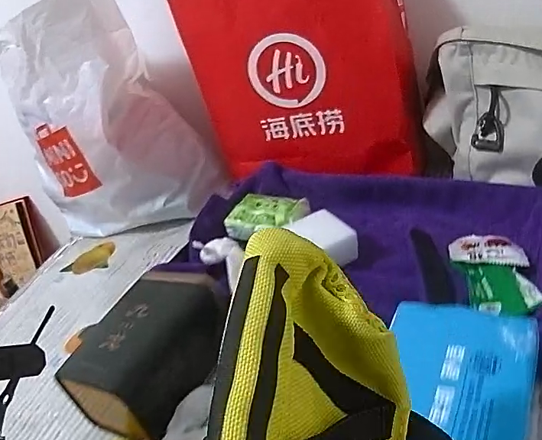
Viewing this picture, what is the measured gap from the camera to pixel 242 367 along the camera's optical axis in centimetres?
8.5

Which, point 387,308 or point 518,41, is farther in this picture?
point 518,41

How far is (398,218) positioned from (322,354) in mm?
373

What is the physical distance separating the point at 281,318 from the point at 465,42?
0.42m

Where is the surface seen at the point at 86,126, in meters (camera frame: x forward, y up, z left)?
(0.506, 0.115, 0.209)

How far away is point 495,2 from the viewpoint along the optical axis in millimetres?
472

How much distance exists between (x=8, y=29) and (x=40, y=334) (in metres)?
0.36

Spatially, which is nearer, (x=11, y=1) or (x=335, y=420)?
(x=335, y=420)

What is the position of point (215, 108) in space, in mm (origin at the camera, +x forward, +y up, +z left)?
(550, 134, 65)

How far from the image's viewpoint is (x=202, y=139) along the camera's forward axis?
60.9 centimetres

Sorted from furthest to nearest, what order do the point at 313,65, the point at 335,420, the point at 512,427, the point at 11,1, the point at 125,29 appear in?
the point at 11,1 → the point at 125,29 → the point at 313,65 → the point at 512,427 → the point at 335,420

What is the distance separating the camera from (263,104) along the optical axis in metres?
0.52

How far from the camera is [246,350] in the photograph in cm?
8.8

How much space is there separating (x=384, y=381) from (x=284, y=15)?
0.43 m

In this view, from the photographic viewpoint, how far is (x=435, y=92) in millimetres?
494

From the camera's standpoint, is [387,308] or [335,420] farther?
[387,308]

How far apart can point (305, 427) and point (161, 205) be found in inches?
19.58

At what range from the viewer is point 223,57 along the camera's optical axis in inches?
19.97

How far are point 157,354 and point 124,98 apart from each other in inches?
13.26

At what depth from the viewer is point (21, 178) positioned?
35.12 inches

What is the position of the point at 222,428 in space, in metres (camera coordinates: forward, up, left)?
(0.080, -0.038, 0.009)

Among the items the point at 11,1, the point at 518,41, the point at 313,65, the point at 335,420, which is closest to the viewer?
the point at 335,420

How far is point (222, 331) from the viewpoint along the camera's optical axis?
353 mm
